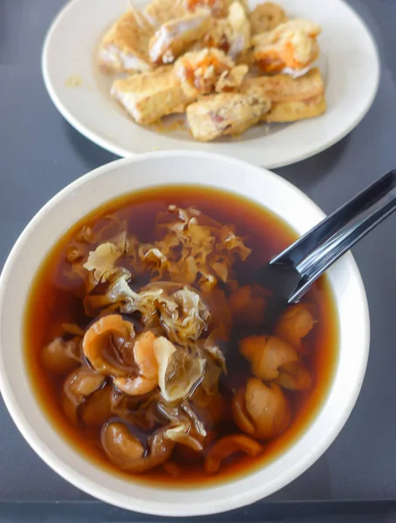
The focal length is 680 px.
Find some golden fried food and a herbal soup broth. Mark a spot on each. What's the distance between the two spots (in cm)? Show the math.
Golden fried food: at (225, 114), depth: about 35.2 cm
Herbal soup broth: at (174, 337), depth: about 26.2 cm
Gap in the image plane: about 10.8 cm
Depth gap = 35.2 - 26.2 = 9.0 cm
Straight-line distance = sqrt(gap in the image plane^2 + depth gap^2) = sqrt(10.8^2 + 9.0^2) = 14.1 cm
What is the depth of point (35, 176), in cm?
34.7
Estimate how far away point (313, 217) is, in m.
0.266
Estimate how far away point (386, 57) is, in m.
0.403
